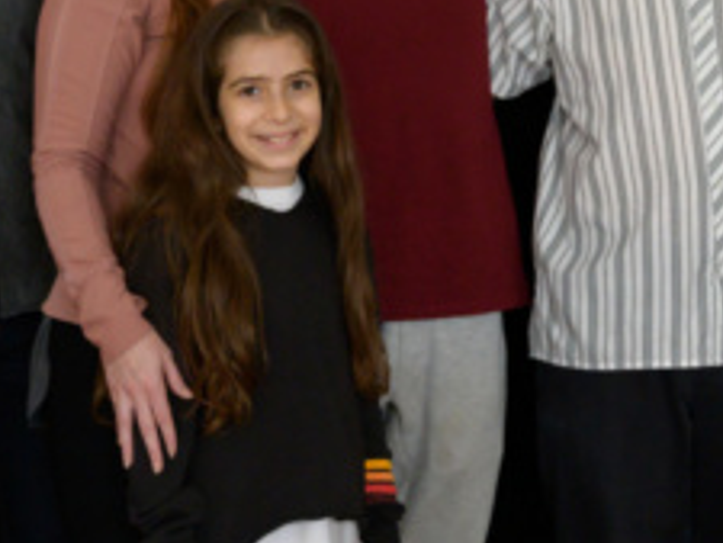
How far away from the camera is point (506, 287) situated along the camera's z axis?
2398 mm

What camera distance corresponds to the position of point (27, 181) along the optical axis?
2.44 meters

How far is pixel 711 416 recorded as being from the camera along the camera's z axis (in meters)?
2.29

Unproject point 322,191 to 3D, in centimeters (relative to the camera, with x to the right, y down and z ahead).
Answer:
(-5, -10, 210)

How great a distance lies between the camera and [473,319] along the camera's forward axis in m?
2.40

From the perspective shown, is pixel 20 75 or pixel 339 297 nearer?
pixel 339 297

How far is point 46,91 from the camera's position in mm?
2131

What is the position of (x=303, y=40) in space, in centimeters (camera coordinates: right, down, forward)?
(-7, -29, 204)

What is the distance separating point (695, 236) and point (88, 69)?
2.77ft

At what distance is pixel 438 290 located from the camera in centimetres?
237

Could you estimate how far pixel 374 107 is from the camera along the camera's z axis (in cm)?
237

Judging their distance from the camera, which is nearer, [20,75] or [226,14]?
[226,14]

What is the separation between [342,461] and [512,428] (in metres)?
0.90

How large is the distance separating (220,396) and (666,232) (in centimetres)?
69

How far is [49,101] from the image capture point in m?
2.12

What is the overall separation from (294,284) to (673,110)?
0.61m

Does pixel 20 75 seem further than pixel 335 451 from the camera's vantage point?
Yes

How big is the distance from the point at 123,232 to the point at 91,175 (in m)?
0.10

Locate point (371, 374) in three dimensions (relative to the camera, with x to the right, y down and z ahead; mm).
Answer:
(12, 127, 2074)

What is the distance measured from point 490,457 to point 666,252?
415 millimetres

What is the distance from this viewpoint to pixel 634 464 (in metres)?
2.32
